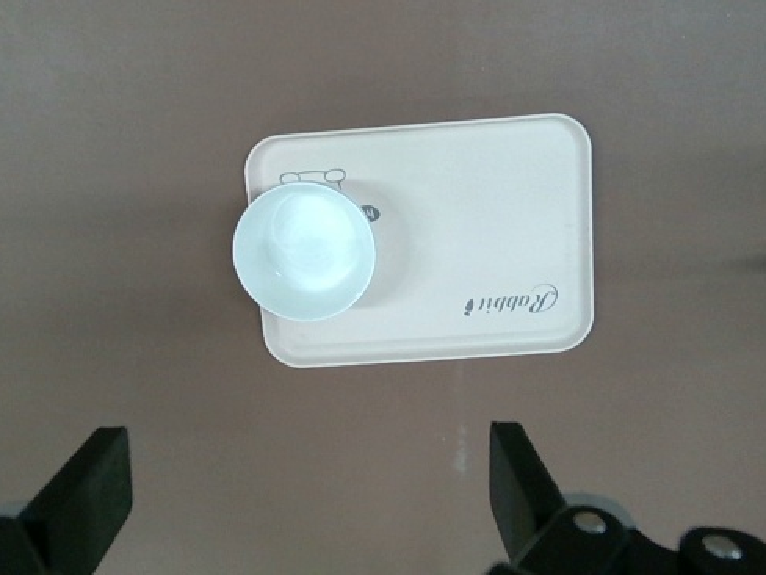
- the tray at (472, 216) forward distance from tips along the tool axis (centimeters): 39
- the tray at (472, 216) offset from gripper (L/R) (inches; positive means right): 5
